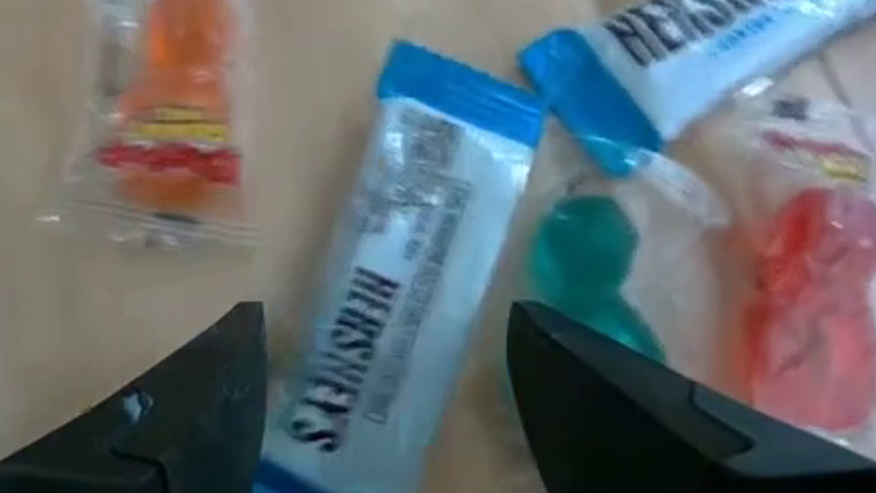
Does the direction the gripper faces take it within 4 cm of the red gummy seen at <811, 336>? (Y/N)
N
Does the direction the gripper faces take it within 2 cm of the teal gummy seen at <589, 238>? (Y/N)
N
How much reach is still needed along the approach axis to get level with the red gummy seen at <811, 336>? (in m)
0.009 m
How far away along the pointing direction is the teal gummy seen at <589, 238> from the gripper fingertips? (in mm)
17 mm
